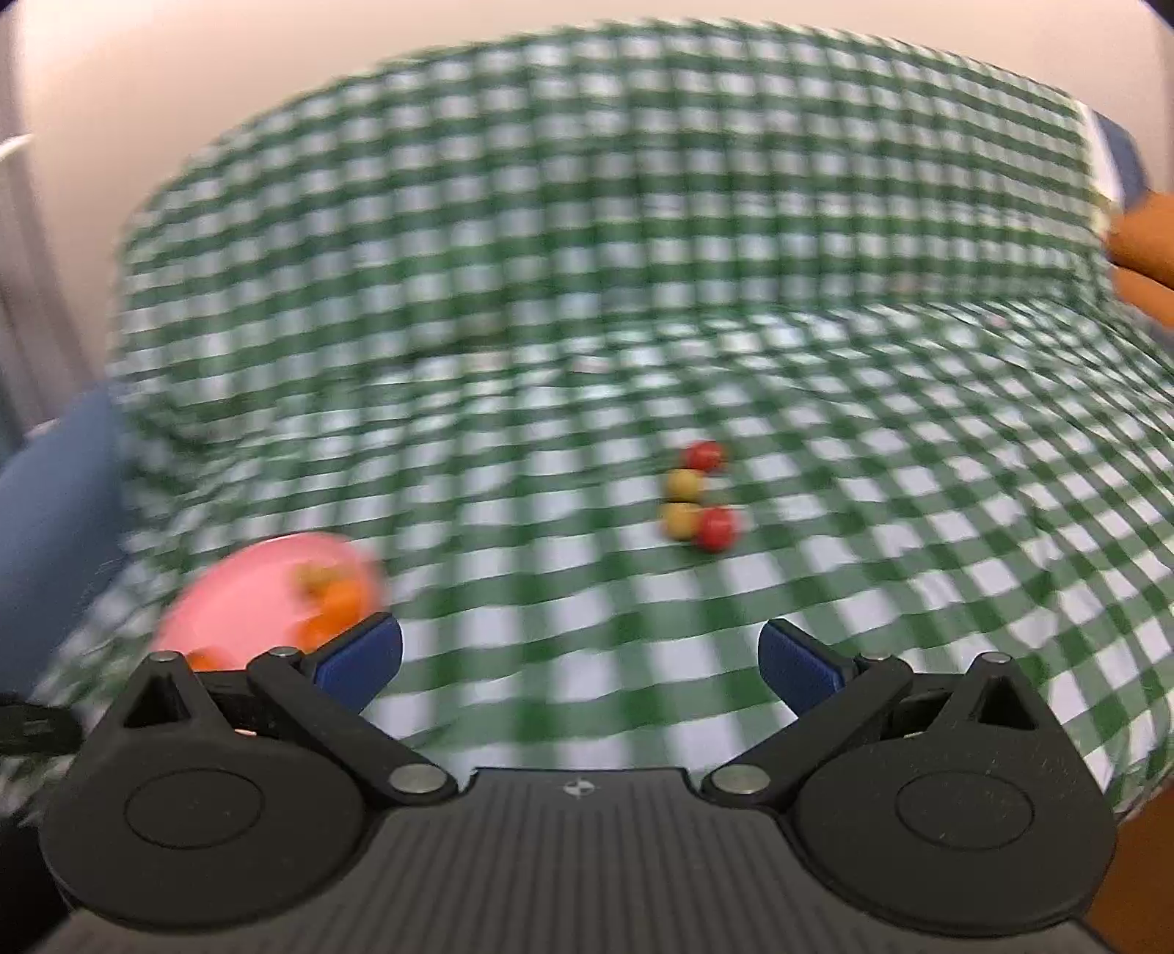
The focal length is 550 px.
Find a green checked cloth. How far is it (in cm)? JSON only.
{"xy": [442, 310], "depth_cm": 62.0}
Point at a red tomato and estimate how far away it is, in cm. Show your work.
Position in the image: (719, 521)
Opposite edges: (711, 552), (724, 506)
Size in the image = √((724 - 711)² + (552 - 506)²) = 48 px
Actual size ≈ 3.4 cm
Distance = focal length · actual size / size in the image = 550 · 3.4 / 48 = 39.0 cm
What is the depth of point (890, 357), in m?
0.57
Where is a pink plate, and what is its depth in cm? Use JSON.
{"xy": [246, 607], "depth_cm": 38.3}
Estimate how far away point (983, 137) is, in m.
0.56
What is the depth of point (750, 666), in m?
0.30
